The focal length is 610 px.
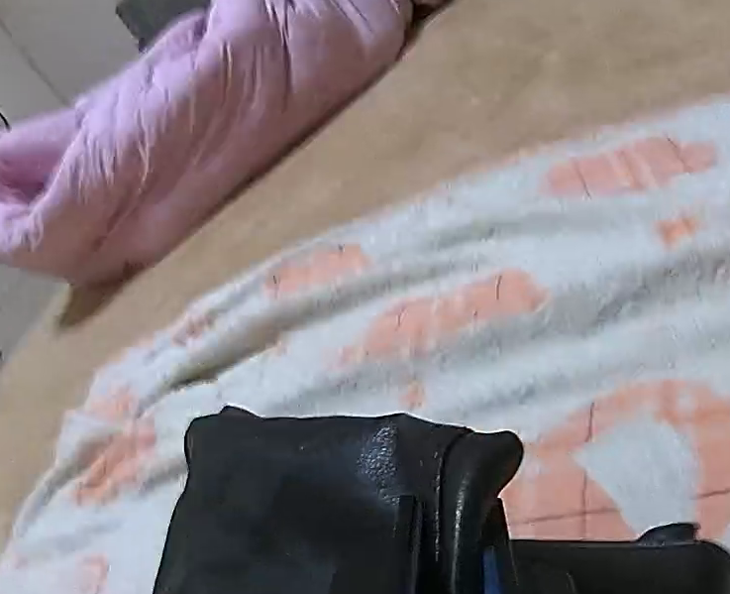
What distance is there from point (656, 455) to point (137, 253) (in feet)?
3.27

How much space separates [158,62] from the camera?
98.9 centimetres

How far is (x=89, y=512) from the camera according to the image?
19.90 inches

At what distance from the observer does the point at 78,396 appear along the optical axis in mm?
788

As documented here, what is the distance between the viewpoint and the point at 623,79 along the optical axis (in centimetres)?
53.0

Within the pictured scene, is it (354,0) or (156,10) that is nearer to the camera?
(354,0)

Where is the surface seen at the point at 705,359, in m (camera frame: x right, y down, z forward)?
(0.160, 0.027, 0.253)

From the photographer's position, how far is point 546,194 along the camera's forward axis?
430 millimetres

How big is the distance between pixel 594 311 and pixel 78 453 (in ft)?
1.72

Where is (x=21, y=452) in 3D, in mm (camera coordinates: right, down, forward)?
(-535, 218, 803)

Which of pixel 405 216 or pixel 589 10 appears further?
pixel 589 10

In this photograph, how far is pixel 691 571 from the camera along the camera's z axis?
0.13m

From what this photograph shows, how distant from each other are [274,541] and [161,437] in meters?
0.36

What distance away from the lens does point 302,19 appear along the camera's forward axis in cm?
99.6

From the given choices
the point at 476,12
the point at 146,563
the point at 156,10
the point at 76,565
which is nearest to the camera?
the point at 146,563

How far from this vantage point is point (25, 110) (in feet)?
8.21

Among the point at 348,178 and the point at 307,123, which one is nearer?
the point at 348,178

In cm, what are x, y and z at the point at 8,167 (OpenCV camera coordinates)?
(-74.5, -28.3, 108.6)

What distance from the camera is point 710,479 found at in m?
0.21

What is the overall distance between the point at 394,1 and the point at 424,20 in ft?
0.46

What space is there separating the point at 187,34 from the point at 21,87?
198.9cm

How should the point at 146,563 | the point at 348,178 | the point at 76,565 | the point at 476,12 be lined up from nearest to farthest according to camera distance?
1. the point at 146,563
2. the point at 76,565
3. the point at 348,178
4. the point at 476,12

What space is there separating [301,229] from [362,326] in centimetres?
27.2
